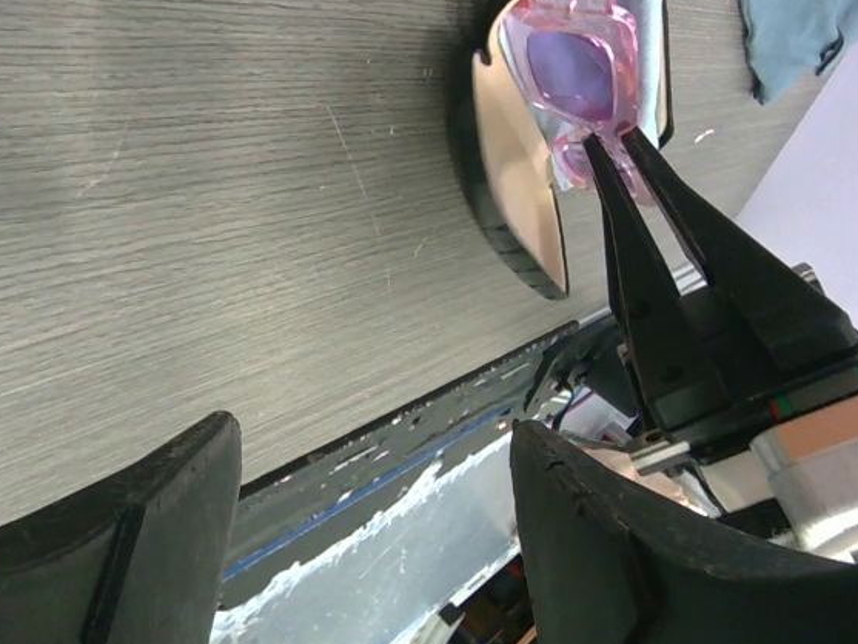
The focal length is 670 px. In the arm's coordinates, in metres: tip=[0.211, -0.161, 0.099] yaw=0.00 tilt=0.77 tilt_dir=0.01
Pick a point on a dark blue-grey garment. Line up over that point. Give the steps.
Dark blue-grey garment: at (812, 3)
Where the gripper would land: (160, 232)
Error right in the image ~ 0.441 m
Error up in the image ~ -0.055 m (as if seen from straight overhead; perspective puts the point's pixel above the landing spot)
Image right, in the arm's axes = (cos(yaw), sin(yaw)) = (cos(0.00), sin(0.00)) = (1.000, 0.000)
Image up, in the arm's axes = (-sin(yaw), cos(yaw)) = (0.000, 1.000)
Move = error right * image right + error up * image up = 0.441 * (1.000, 0.000) + (-0.055) * (0.000, 1.000) = (0.441, -0.055) m
Target = tip + move = (0.211, -0.161) + (0.441, -0.055) = (0.652, -0.216) m
Distance to move = sqrt(0.441**2 + (-0.055)**2) = 0.444 m
Lined up to begin with (within 0.02 m)? 0.444 >= 0.02, so no
